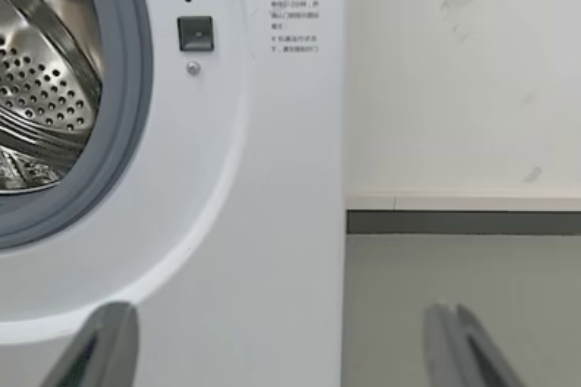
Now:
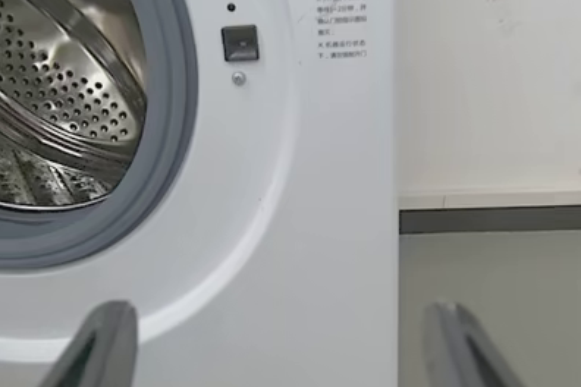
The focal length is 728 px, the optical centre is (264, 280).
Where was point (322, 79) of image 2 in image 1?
[274, 73]
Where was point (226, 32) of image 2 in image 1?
[182, 22]
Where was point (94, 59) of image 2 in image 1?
[52, 46]
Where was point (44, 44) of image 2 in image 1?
[2, 29]
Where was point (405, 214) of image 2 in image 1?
[353, 214]
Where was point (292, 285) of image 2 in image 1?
[241, 273]
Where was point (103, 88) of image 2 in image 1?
[60, 76]
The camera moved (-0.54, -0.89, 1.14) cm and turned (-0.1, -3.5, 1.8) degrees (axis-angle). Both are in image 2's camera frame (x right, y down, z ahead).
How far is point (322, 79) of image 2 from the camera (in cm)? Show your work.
In image 1: (274, 73)
Lens distortion: small
Without the rotation = (274, 73) rotated by (0.1, 3.5, -1.8) degrees = (312, 70)
Shift in x = 312 − 322 = -10 px
Pixels from centre = 312 − 264 = 48 px
Depth = (focal length × move right − pixels from centre × move ahead) ÷ shift = (728 × (-0.54) − 48 × 1.14) ÷ (-10) = (-393.12 − 54.72) ÷ (-10) = -447.84 ÷ (-10) = 44.8 cm
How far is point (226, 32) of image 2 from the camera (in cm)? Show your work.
In image 1: (182, 22)
Lens distortion: small
Without the rotation = (182, 22) rotated by (0.1, 3.5, -1.8) degrees = (219, 24)
Shift in y = 24 − 32 = -8 px, too small to triangulate
Depth ≈ 45.7 cm
